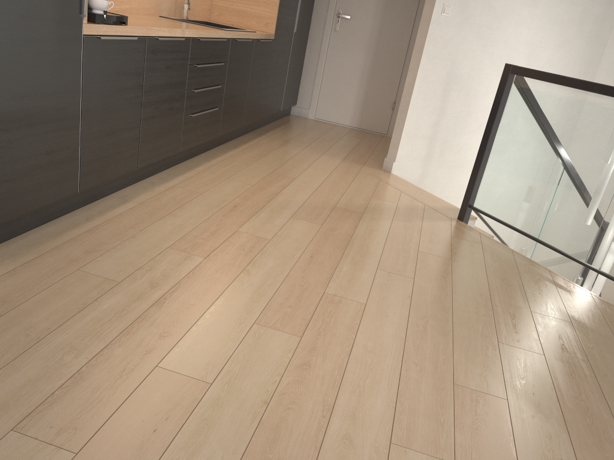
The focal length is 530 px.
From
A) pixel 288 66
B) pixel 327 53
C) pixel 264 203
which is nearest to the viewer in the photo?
pixel 264 203

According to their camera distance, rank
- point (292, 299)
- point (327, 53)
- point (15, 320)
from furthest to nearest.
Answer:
point (327, 53), point (292, 299), point (15, 320)

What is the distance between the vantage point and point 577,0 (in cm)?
458

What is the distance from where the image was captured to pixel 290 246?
2.60 meters

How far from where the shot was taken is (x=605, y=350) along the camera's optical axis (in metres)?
2.21

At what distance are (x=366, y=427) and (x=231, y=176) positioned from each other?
2235 millimetres

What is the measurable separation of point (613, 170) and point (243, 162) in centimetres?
230

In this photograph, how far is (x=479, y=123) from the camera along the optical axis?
460 cm

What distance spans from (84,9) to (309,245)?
4.66ft

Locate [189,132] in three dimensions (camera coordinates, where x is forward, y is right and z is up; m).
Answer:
(3.41, -0.76, 0.63)

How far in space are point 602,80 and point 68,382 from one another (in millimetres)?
5414

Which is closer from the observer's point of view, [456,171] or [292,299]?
[292,299]

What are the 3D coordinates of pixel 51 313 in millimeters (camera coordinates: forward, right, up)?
(1746, -840, -275)

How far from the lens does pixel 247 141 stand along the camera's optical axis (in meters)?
4.43

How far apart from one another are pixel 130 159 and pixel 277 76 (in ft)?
8.15

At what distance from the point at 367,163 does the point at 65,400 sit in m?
3.42

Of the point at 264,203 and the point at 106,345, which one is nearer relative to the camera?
the point at 106,345

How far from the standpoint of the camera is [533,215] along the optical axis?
305 cm

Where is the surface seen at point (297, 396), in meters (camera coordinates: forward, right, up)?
(1.59, -0.03, -0.50)

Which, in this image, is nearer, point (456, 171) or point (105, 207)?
point (105, 207)

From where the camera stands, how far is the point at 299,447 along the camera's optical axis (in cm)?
141

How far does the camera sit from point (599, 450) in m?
1.62

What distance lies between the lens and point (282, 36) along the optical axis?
4773mm
